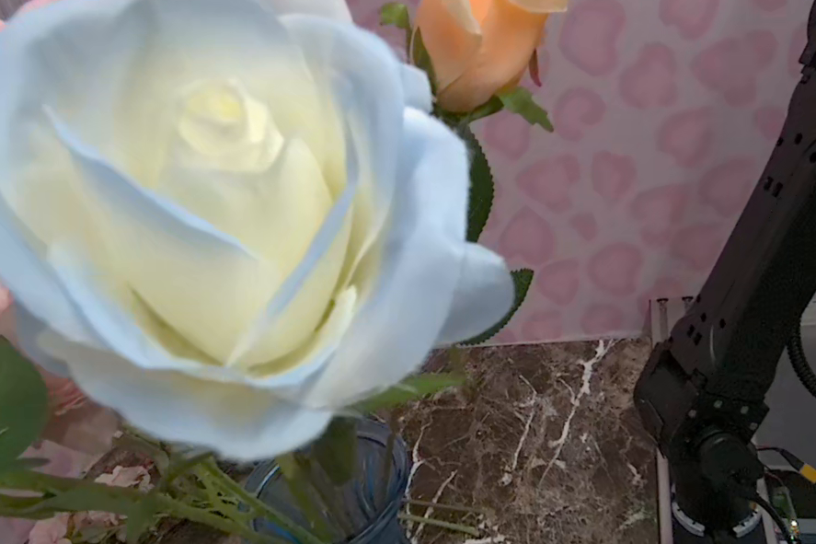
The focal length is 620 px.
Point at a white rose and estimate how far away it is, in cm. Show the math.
Pixel: (186, 159)
Opposite edges: (17, 313), (407, 67)
Apparent size = sqrt((407 - 17)**2 + (313 - 67)**2) = 461 px
Real size ~ 6.2 cm
Depth = focal length * real size / apparent size = 620 * 6.2 / 461 = 8.3 cm
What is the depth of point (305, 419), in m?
0.084
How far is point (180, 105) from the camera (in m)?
0.087
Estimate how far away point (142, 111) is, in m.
0.088
